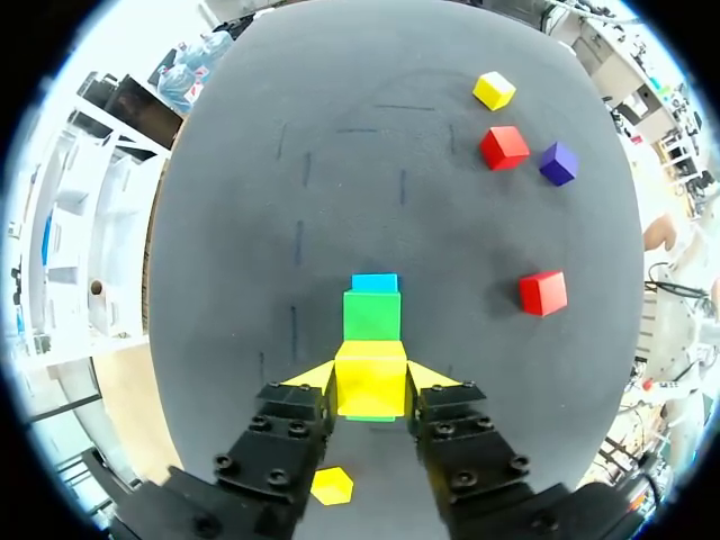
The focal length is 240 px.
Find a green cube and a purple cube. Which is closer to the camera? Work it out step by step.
Green cube: at (371, 314), depth ≈ 12.4 cm
Purple cube: at (558, 165), depth ≈ 15.2 cm
Comparison: 12.4 < 15.2
Closer: green cube
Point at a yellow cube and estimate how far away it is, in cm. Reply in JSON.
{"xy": [493, 90], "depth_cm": 15.7}
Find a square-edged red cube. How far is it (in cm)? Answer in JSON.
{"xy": [543, 295], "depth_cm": 14.7}
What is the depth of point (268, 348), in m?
0.187
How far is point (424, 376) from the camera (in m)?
0.087
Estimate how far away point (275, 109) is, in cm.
19.6
